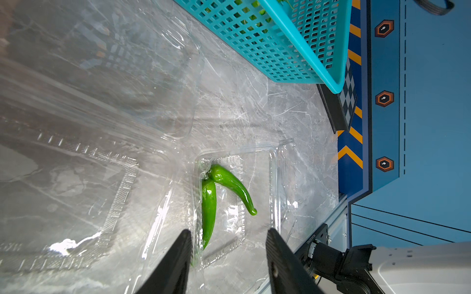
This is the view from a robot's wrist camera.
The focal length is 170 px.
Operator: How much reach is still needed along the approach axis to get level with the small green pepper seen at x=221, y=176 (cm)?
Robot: 11.9 cm from the fingertips.
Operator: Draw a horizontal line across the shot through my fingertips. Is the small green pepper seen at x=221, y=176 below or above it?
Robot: In the shot, the small green pepper seen at x=221, y=176 is above the fingertips.
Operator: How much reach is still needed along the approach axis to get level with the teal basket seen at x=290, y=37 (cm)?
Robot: 12.2 cm from the fingertips.
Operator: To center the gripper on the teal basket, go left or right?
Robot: Right, no doubt.
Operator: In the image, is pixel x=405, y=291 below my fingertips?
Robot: Yes.
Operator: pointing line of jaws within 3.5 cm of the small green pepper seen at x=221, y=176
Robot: No
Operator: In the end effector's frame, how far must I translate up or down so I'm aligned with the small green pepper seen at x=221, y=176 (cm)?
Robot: You'd move 4.8 cm down.
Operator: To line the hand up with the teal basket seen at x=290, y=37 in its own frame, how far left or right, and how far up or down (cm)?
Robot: Go 5.7 cm right and 10.3 cm up.
